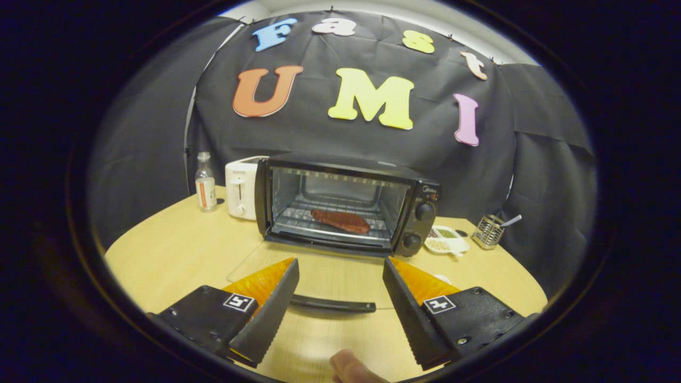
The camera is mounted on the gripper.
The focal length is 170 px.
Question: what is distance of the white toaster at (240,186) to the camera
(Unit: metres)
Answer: around 0.358 m

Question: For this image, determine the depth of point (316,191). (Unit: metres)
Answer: around 0.522 m

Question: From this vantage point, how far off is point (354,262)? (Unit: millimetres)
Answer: around 313 mm

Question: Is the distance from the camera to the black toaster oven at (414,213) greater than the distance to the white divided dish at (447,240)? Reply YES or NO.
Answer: NO

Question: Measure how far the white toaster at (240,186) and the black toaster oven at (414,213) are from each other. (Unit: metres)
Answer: around 0.389 m

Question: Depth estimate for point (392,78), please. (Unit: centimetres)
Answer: around 55.8 cm

